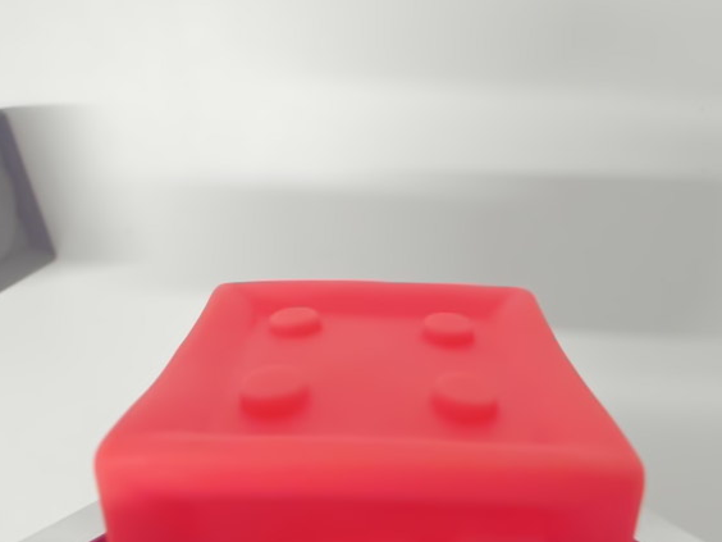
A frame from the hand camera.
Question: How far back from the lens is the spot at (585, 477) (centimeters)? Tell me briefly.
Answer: The camera sees the spot at (585, 477) at a depth of 6.8 centimeters.

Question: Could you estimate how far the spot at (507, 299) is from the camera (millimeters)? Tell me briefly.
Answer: The spot at (507, 299) has a depth from the camera of 105 millimeters.

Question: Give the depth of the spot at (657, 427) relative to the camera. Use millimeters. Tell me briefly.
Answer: The distance between the lens and the spot at (657, 427) is 246 millimeters.

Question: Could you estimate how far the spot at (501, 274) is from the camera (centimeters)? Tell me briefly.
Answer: From the lens, the spot at (501, 274) is about 23.2 centimeters away.

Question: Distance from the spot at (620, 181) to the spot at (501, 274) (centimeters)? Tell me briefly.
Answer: The estimated distance from the spot at (620, 181) to the spot at (501, 274) is 5.1 centimeters.

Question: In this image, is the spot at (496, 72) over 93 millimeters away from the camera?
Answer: Yes.

